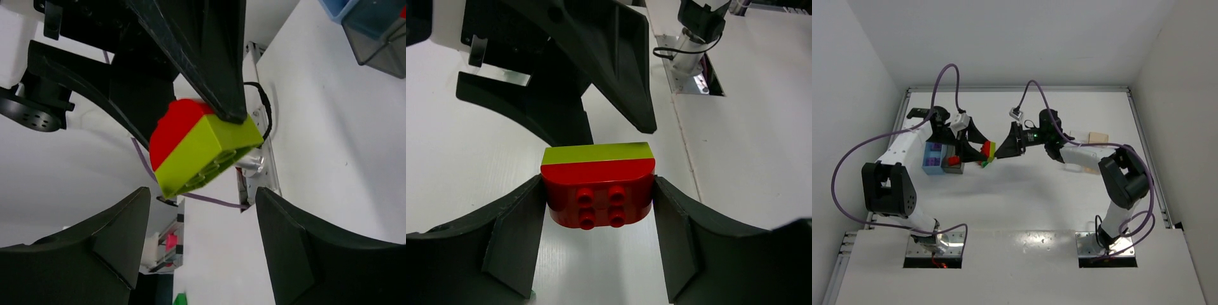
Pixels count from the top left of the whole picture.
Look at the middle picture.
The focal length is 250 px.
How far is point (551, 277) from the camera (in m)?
0.33
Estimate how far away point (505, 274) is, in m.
0.09
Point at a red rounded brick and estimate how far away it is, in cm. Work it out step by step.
Position in the image: (597, 195)
Opposite edges: (548, 197), (651, 191)
Size in the image = √((651 - 548)² + (197 - 191)²) = 103 px
Real size ≈ 5.6 cm
Distance = focal length × real size / size in the image = 250 × 5.6 / 103 = 13.6 cm
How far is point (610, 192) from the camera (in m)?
0.12
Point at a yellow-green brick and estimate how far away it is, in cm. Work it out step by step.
Position in the image: (597, 152)
Opposite edges: (543, 156), (650, 149)
Size in the image = √((650 - 543)² + (156 - 149)²) = 107 px
Real size ≈ 6.2 cm
Distance = focal length × real size / size in the image = 250 × 6.2 / 107 = 14.5 cm
